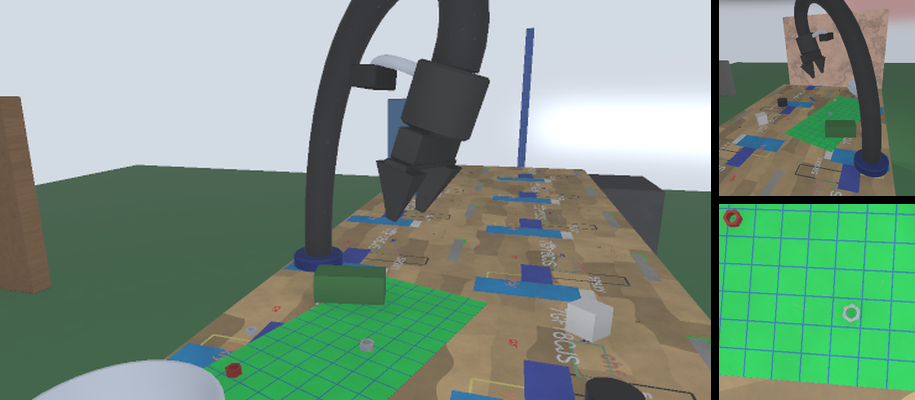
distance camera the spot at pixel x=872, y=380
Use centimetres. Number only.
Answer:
29.9
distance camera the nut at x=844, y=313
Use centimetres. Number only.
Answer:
29.7
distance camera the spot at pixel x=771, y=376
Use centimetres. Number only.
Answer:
31.7
